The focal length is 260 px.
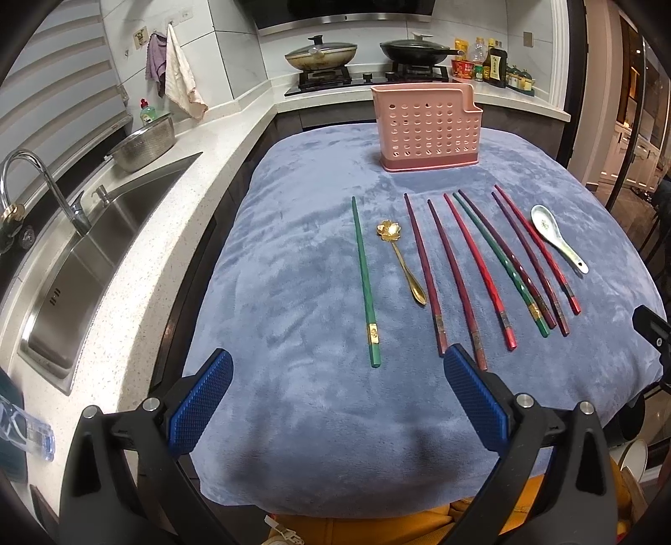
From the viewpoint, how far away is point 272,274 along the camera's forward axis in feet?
0.93

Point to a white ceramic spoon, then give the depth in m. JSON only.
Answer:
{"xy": [556, 237], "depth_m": 0.254}

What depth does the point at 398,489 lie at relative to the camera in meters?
0.13

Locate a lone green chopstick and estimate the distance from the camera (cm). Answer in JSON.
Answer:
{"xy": [365, 281], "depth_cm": 26.3}

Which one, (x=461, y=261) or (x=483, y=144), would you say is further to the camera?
(x=483, y=144)

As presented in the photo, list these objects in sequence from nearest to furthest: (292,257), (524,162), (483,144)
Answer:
(292,257) → (524,162) → (483,144)

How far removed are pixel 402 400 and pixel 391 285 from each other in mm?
116

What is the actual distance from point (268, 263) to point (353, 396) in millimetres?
180

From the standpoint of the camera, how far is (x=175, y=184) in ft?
1.38

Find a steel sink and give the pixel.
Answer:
(80,268)

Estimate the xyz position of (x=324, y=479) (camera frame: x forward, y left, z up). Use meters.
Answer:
(0.145, 0.008, -0.153)

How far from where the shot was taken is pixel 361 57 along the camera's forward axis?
40.71 inches

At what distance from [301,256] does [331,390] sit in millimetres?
157

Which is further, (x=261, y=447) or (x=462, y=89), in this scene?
(x=462, y=89)

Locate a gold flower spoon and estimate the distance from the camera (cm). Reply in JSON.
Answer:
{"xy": [399, 256], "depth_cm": 28.3}

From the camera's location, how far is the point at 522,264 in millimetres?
247

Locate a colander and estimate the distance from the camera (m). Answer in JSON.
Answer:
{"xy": [145, 143], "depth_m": 0.552}

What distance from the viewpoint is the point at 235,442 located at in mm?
171

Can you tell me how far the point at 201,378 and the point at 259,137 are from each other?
706 mm

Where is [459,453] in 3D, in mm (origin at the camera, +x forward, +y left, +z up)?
(141, -92, -135)

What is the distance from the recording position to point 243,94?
0.80 meters

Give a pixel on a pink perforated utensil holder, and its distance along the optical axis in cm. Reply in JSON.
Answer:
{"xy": [428, 128], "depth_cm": 35.1}

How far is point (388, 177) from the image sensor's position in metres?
0.40
